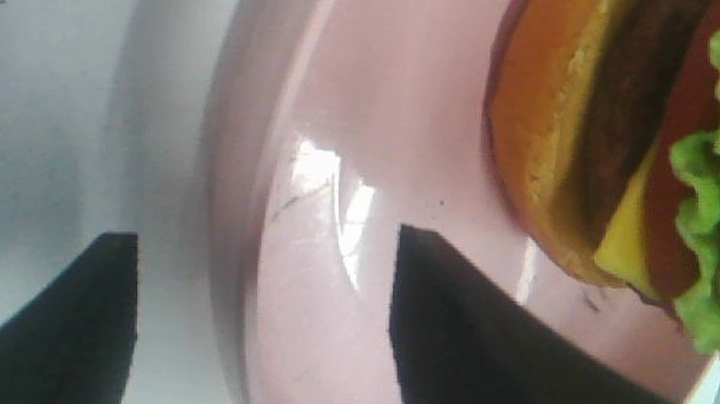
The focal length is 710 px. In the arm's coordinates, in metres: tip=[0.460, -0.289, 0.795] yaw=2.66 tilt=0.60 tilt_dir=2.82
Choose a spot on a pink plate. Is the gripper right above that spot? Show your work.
Pink plate: at (380, 67)
Where the gripper would land: (173, 213)
Gap right in the image ≈ 0.052 m
Gap up in the image ≈ 0.025 m
Image right, in the arm's axes = (cos(yaw), sin(yaw)) = (cos(2.66), sin(2.66)) = (-0.886, 0.463)
Image up, in the arm's axes = (-sin(yaw), cos(yaw)) = (-0.463, -0.886)
Move = gap right × image right + gap up × image up = 0.052 × (-0.886, 0.463) + 0.025 × (-0.463, -0.886) = (-0.058, 0.002) m
Goal = tip + move = (0.460, -0.289) + (-0.058, 0.002) = (0.402, -0.287) m
Length of the move = √((-0.058)² + 0.002²) = 0.058 m
Lined up (within 0.02 m)? 0.058 ≥ 0.02, so no
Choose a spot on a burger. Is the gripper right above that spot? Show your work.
Burger: at (609, 110)
Where the gripper would land: (173, 213)
Gap right in the image ≈ 0.086 m
Gap up in the image ≈ 0.018 m
Image right, in the arm's axes = (cos(yaw), sin(yaw)) = (cos(2.66), sin(2.66)) = (-0.886, 0.463)
Image up, in the arm's axes = (-sin(yaw), cos(yaw)) = (-0.463, -0.886)
Move = gap right × image right + gap up × image up = 0.086 × (-0.886, 0.463) + 0.018 × (-0.463, -0.886) = (-0.085, 0.024) m
Goal = tip + move = (0.460, -0.289) + (-0.085, 0.024) = (0.375, -0.265) m
Length of the move = √((-0.085)² + 0.024²) = 0.088 m
Lined up (within 0.02 m)? 0.088 ≥ 0.02, so no
